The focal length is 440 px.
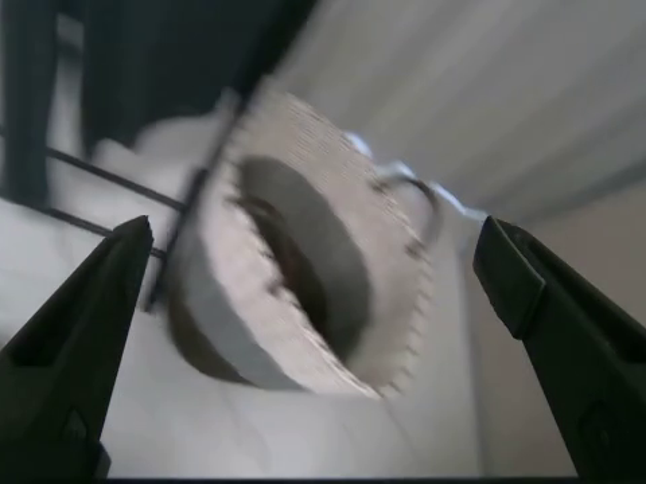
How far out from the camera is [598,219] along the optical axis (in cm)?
122.8

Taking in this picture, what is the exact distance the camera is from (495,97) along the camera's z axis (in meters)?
1.222

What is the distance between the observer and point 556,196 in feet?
4.967

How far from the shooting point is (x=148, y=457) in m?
0.788

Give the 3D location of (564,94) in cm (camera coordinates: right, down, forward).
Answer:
(62.4, -38.4, 118.9)

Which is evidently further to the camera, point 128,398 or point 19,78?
point 128,398

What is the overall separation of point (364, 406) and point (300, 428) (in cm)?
19.4

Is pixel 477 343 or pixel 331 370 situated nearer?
pixel 331 370

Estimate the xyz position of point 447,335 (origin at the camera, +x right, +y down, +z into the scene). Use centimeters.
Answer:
(36.7, 28.0, 134.3)

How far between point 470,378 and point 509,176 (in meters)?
0.658

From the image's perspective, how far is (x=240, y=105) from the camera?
67.1 centimetres

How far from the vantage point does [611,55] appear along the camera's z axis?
1.091m

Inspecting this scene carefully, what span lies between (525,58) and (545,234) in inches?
20.11

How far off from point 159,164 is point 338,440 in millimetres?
800

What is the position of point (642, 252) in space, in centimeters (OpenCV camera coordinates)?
(76.4, 2.4, 111.4)

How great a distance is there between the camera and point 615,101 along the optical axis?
1.193 metres

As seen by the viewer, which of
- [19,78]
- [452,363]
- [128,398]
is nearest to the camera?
[19,78]

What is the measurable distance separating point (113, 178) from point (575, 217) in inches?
48.62

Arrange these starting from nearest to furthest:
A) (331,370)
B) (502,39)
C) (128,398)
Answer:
(331,370)
(128,398)
(502,39)

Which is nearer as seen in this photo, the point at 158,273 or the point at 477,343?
the point at 158,273

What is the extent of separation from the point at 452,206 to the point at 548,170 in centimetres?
31.3

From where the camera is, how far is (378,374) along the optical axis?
0.678 meters

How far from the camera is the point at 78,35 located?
1.576 feet
